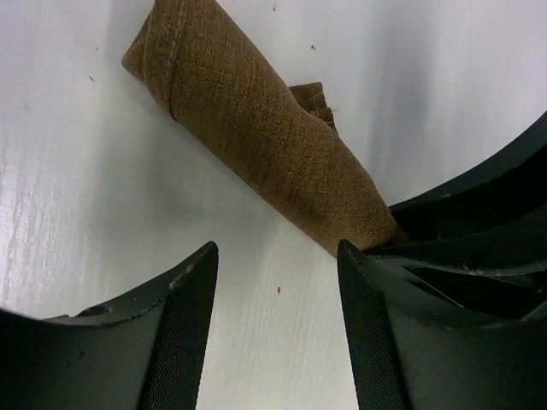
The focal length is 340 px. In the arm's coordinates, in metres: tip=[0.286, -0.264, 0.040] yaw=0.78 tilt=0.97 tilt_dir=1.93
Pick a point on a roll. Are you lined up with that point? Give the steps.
Roll: at (257, 128)
Going straight down, the gripper lands at: (244, 240)
Gap right in the image ~ -0.008 m (measured parallel to the ground, though from here the point appears right of the landing spot)
Gap up in the image ~ 0.052 m
Image right, in the arm's axes = (cos(yaw), sin(yaw)) = (cos(0.78), sin(0.78)) = (0.711, 0.703)
Image up, in the arm's axes = (-sin(yaw), cos(yaw)) = (-0.703, 0.711)
Move = gap right * image right + gap up * image up = -0.008 * (0.711, 0.703) + 0.052 * (-0.703, 0.711) = (-0.042, 0.031) m
Goal = tip + move = (0.286, -0.264) + (-0.042, 0.031) = (0.244, -0.233) m
Length of the move = sqrt((-0.042)**2 + 0.031**2) = 0.052 m
Lined up (within 0.02 m)? 0.052 >= 0.02, so no
